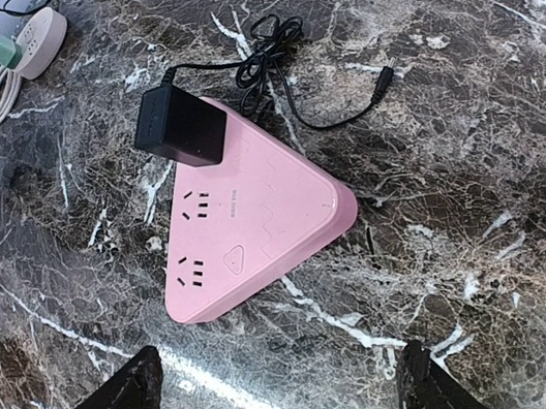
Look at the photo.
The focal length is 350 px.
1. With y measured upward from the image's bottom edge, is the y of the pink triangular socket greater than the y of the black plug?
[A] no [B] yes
A
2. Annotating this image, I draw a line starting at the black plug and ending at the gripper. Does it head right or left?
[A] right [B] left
A
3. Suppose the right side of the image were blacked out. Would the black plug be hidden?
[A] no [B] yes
A
